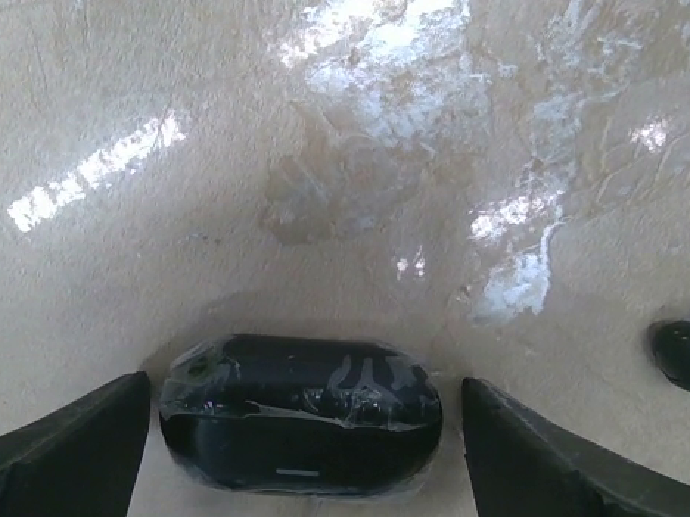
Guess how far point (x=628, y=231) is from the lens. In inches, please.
5.6 inches.
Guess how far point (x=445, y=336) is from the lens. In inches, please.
5.8 inches.
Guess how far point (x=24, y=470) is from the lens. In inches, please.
3.3 inches.
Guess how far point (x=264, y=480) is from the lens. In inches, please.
5.1 inches.
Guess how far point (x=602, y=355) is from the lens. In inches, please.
5.9 inches.
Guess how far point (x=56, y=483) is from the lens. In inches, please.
3.7 inches.
